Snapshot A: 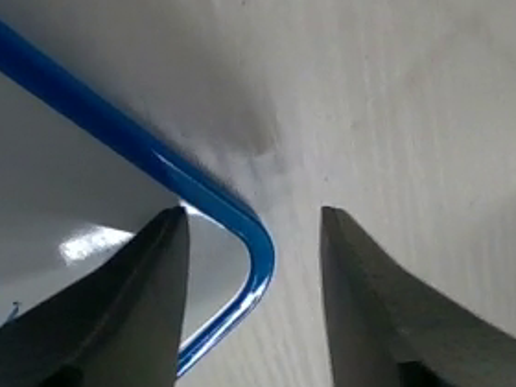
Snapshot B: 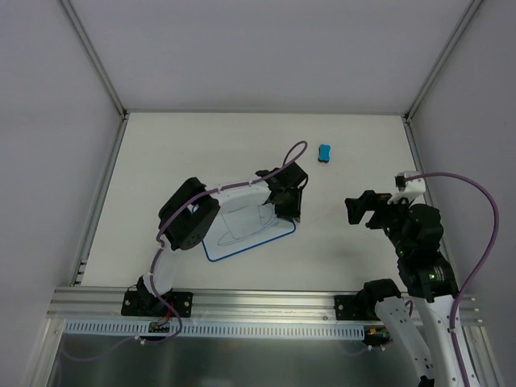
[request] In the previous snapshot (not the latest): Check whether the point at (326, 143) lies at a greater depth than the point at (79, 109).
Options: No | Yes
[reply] Yes
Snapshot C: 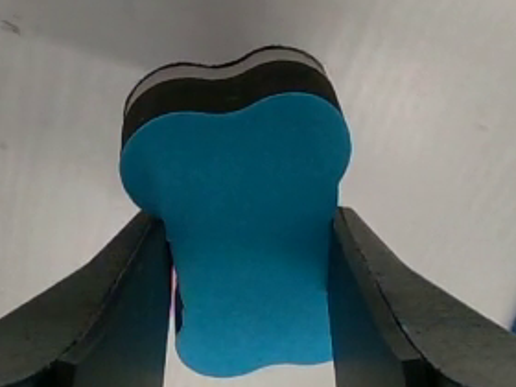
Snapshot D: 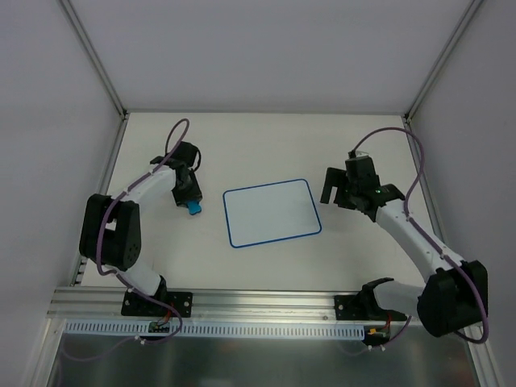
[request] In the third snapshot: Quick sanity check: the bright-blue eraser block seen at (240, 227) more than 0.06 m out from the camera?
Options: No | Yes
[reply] Yes
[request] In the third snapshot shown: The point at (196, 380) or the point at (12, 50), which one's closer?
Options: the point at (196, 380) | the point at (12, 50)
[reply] the point at (12, 50)
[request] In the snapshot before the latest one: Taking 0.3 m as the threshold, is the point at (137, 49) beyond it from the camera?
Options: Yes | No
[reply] No
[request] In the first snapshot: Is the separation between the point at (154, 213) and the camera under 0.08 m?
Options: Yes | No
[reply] No
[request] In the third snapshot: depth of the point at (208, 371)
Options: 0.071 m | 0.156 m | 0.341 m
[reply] 0.156 m
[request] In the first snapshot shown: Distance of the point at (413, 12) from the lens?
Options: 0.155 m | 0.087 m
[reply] 0.155 m
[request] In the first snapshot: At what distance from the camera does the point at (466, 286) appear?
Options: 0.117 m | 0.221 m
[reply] 0.221 m
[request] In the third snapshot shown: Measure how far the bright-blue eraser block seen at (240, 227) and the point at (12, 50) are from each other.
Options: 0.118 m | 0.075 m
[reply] 0.075 m
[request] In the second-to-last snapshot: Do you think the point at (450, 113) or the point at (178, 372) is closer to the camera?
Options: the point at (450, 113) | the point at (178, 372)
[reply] the point at (450, 113)
